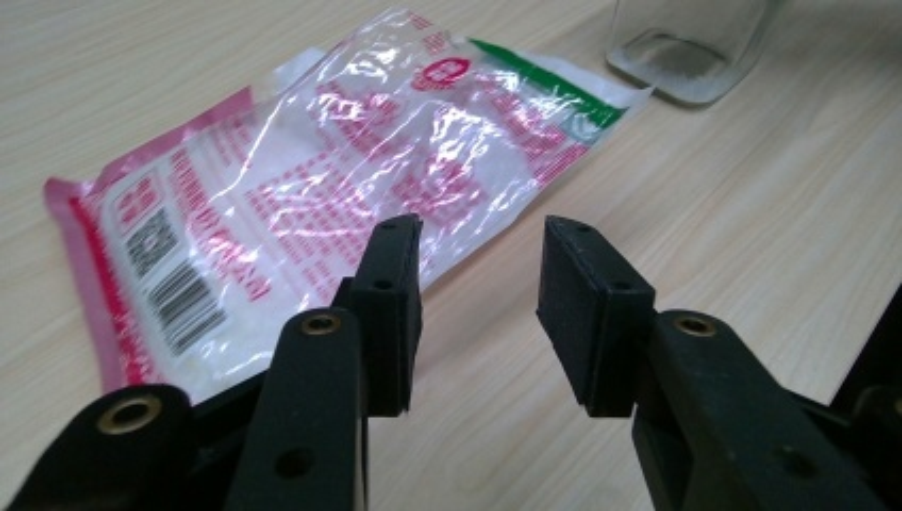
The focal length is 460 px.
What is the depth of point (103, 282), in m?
0.183
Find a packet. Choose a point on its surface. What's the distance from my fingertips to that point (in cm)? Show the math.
Where the fingertips would meet: pixel (491, 263), depth ≈ 11.2 cm
Packet: pixel (424, 126), depth ≈ 19.0 cm
Forward = object depth - fingertip depth = 19.0 - 11.2 = 7.8 cm
Right of the fingertips ≈ -2.1 cm
Down from the fingertips ≈ -5.5 cm
Total distance = √(forward² + right² + down²) = √(7.8² + (-2.1)² + (-5.5)²) = 9.8 cm
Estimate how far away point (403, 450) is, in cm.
15.8
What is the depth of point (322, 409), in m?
0.057
